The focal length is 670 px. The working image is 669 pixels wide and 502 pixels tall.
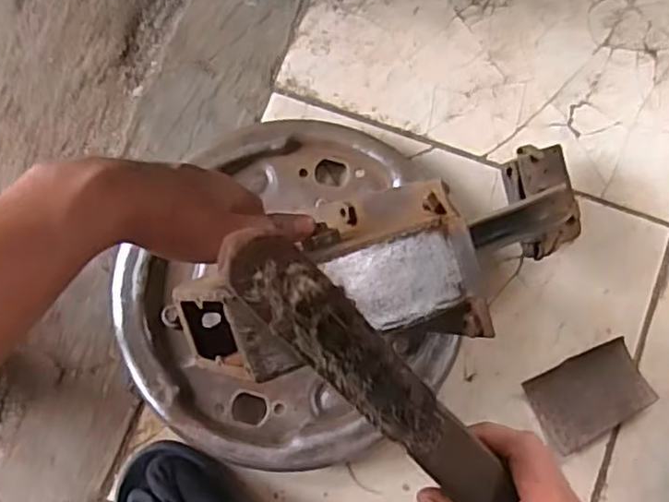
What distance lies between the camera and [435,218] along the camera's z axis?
1.290 feet

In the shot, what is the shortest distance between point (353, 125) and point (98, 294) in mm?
285

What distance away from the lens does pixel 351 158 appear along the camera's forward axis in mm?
613

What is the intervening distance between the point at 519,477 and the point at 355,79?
1.427 feet

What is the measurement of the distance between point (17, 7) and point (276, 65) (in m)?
0.267

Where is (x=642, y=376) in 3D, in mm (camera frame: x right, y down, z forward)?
(277, 113, 577)

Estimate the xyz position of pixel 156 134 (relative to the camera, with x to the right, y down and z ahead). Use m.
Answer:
(-0.170, -0.113, 0.663)

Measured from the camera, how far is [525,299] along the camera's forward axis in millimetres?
611

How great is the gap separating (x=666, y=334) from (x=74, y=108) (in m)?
0.604

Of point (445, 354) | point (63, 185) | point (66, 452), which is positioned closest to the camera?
point (63, 185)

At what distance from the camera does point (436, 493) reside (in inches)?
13.47

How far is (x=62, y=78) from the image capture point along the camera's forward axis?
68.2 cm

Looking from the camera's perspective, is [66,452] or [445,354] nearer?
[445,354]

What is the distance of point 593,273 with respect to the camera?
1.982 ft

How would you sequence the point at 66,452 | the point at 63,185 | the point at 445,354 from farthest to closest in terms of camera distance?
the point at 66,452 → the point at 445,354 → the point at 63,185

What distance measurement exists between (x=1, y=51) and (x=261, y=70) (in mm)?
259

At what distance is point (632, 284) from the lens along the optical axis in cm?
60.0

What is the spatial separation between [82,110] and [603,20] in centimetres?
51.8

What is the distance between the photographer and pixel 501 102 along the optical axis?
2.084 feet

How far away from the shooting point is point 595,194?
613 mm

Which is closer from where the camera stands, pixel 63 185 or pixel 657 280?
pixel 63 185

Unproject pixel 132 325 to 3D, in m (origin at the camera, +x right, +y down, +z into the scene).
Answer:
(-0.174, 0.065, 0.595)
